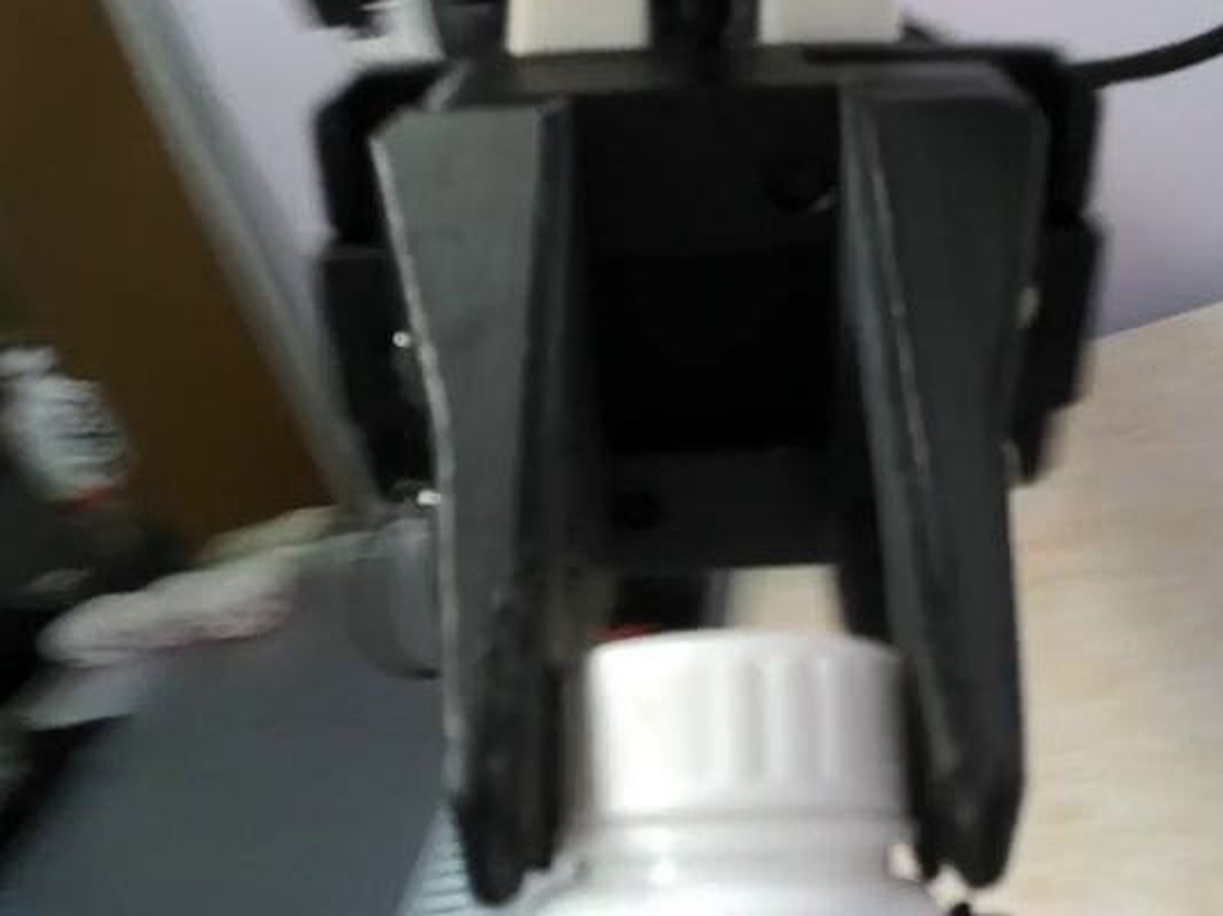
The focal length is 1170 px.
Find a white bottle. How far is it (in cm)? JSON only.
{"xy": [737, 767], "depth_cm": 7.6}
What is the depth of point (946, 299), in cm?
10.4
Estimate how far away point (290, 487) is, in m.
0.92
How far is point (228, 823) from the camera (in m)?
0.59
